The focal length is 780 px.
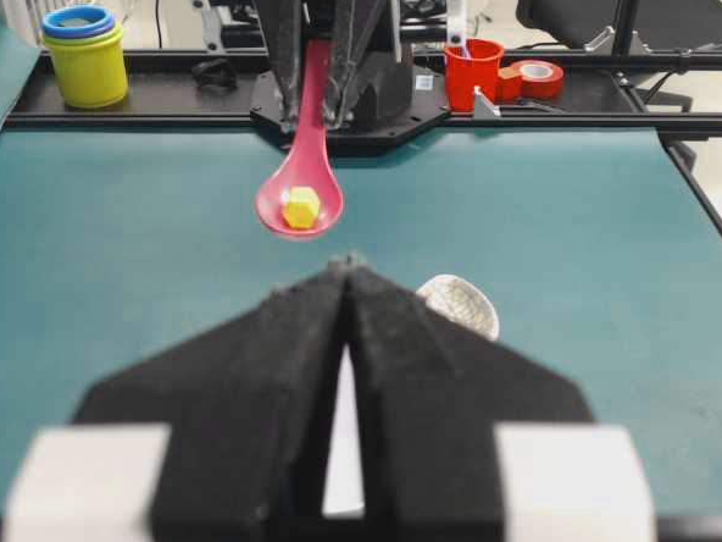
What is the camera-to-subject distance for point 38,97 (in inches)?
33.30

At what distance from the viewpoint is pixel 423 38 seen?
0.393 meters

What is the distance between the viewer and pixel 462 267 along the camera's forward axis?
0.616 metres

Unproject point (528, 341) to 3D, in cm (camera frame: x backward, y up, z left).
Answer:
(-55.2, -5.0, -11.8)

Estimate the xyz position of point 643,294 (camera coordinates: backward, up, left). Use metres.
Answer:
(-0.595, -0.018, -0.215)

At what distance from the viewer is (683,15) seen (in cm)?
182.1

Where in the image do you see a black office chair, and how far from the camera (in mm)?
[601,5], 1819 mm

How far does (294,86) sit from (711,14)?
6.008ft

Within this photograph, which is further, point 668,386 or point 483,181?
point 483,181

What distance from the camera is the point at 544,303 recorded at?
585 mm

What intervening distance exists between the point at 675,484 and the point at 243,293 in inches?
12.65

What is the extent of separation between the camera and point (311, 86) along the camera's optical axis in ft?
1.100

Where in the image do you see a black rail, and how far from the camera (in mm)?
(115, 122), 797 mm

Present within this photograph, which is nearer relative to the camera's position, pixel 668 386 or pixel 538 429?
pixel 538 429

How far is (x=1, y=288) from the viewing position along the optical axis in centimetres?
58.8

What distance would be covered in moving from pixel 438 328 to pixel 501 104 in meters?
0.829

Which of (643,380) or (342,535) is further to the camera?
(643,380)

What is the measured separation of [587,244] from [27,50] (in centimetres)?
66.2

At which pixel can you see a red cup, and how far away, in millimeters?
(475, 73), 835 millimeters

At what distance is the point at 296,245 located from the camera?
63.4 cm
